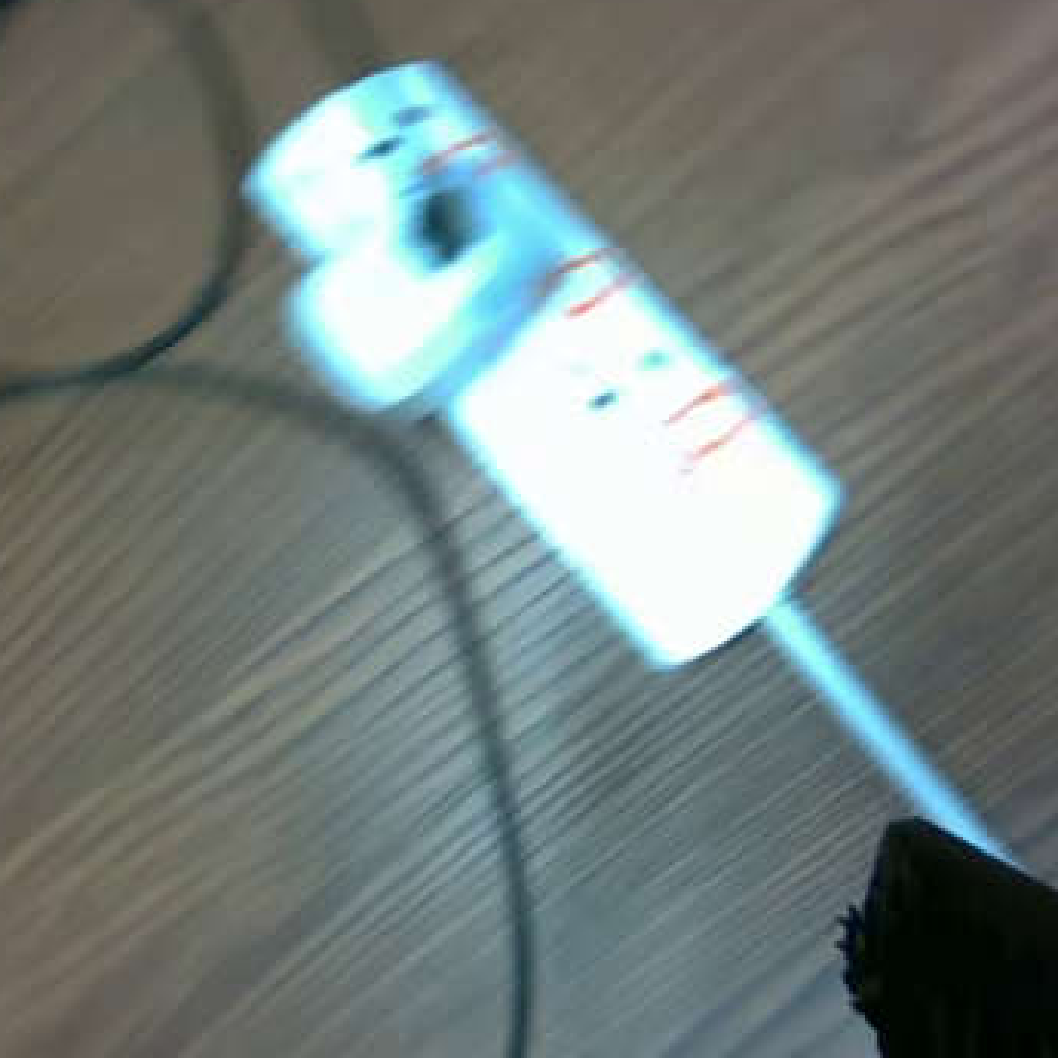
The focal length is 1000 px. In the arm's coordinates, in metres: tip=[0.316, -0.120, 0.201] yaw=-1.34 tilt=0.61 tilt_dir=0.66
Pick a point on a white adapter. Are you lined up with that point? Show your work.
White adapter: at (483, 320)
Going straight down, the gripper lands at: (590, 701)
Offset right in the image ≈ -0.023 m
Offset up in the image ≈ 0.104 m
Image right, in the arm's axes = (cos(yaw), sin(yaw)) = (cos(-1.34), sin(-1.34)) = (0.229, -0.973)
Image up, in the arm's axes = (-sin(yaw), cos(yaw)) = (0.973, 0.229)
Move = offset right × image right + offset up × image up = -0.023 × (0.229, -0.973) + 0.104 × (0.973, 0.229) = (0.096, 0.046) m
Goal = tip + move = (0.316, -0.120) + (0.096, 0.046) = (0.412, -0.074) m
Distance to move = √(0.096² + 0.046²) = 0.106 m
Lined up (within 0.02 m)? 0.106 ≥ 0.02, so no
